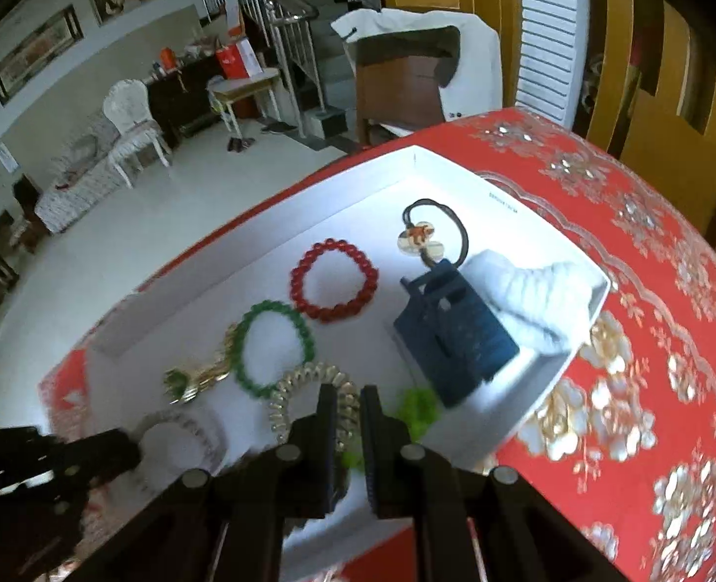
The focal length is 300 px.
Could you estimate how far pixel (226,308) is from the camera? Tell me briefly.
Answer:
The estimated depth of pixel (226,308) from the camera is 20.7 cm.
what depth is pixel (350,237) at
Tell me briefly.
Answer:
Pixel (350,237) has a depth from the camera of 23.4 cm.
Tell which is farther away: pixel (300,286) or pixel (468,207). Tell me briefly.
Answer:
Of pixel (300,286) and pixel (468,207), the one farther from the camera is pixel (468,207).
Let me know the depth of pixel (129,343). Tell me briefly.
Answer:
Pixel (129,343) lies at roughly 19.4 cm from the camera.
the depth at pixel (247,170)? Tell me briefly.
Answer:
Seen from the camera, pixel (247,170) lies at a depth of 182.7 cm.
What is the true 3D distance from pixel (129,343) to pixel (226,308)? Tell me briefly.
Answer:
Pixel (129,343) and pixel (226,308) are 9.7 cm apart.
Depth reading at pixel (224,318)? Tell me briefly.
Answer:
Pixel (224,318) appears at a camera distance of 20.2 cm.
